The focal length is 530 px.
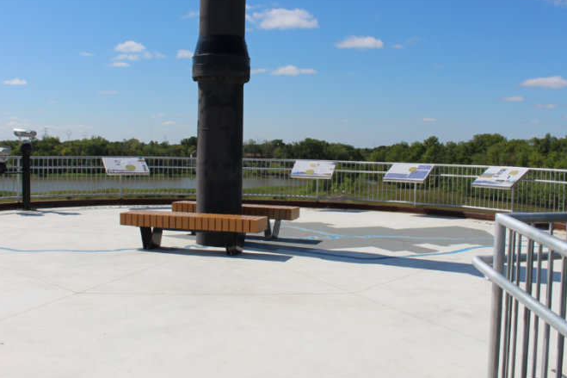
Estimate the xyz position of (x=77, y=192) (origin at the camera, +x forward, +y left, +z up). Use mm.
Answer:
(15869, 6075, -104)

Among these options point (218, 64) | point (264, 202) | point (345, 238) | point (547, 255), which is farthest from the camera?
point (264, 202)

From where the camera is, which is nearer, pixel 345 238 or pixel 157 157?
pixel 345 238

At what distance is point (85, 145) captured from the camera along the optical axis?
138 ft

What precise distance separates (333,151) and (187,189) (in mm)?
49643

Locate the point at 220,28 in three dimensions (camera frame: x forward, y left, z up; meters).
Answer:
(8.88, 1.04, 2.65)

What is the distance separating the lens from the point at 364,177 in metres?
16.7

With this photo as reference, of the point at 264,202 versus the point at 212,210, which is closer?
the point at 212,210

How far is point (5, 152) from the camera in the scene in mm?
13858

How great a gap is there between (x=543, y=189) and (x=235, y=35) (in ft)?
34.4

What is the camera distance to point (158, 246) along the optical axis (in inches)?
352

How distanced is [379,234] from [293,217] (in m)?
2.08

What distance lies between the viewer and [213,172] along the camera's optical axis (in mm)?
9154

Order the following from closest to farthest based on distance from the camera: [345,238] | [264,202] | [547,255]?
[547,255] → [345,238] → [264,202]

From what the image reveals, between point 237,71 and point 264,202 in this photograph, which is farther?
point 264,202

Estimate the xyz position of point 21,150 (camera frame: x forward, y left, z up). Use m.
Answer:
(14.16, 6.84, 1.01)

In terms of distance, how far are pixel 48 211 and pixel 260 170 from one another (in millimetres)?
6333

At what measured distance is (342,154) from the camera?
201 ft

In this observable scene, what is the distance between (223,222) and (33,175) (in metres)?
9.55

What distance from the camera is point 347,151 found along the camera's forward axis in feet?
217

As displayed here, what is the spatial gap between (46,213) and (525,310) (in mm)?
13265

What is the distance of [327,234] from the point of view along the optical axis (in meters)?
10.9

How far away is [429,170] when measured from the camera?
1488cm
